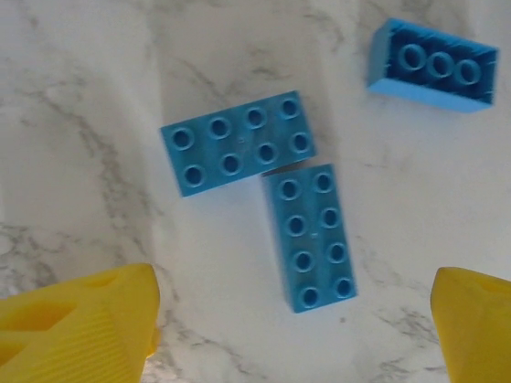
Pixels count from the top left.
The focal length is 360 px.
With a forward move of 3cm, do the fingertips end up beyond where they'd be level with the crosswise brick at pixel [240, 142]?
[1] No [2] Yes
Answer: [1] No
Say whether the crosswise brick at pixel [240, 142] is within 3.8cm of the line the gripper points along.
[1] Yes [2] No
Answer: [1] Yes
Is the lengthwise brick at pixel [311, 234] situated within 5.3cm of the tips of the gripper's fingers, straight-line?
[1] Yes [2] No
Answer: [2] No
